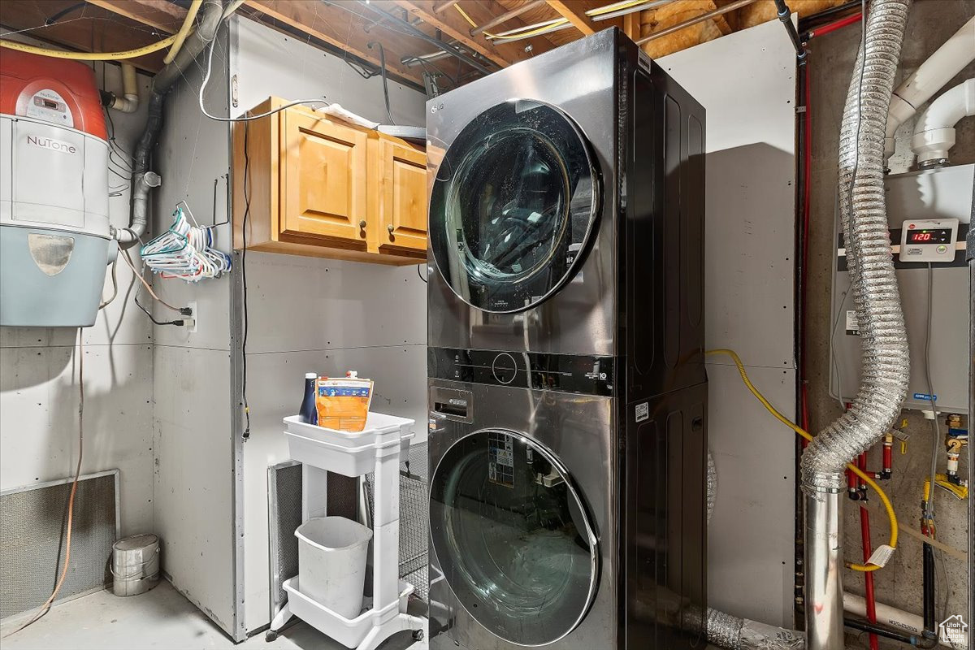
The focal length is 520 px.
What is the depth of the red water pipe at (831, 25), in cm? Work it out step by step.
Opposite edges: (806, 36), (862, 15)
True size ≈ 21.4 cm
Size in pixels = sqrt((862 - 806)^2 + (36 - 15)^2) = 60 px
Depth = focal length * true size / size in pixels = 520 * 21.4 / 60 = 185.5 cm
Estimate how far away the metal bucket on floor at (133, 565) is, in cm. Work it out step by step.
Opposite edges: (135, 534), (135, 595)
True size ≈ 30.0 cm
Size in pixels = 595 - 534 = 61 px
Depth = focal length * true size / size in pixels = 520 * 30.0 / 61 = 255.7 cm
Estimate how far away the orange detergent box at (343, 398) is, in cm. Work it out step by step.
Opposite edges: (348, 371), (348, 432)
True size ≈ 25.2 cm
Size in pixels = 432 - 371 = 61 px
Depth = focal length * true size / size in pixels = 520 * 25.2 / 61 = 214.8 cm
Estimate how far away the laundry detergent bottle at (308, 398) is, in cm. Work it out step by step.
Opposite edges: (308, 372), (308, 423)
True size ≈ 22.3 cm
Size in pixels = 423 - 372 = 51 px
Depth = focal length * true size / size in pixels = 520 * 22.3 / 51 = 227.4 cm
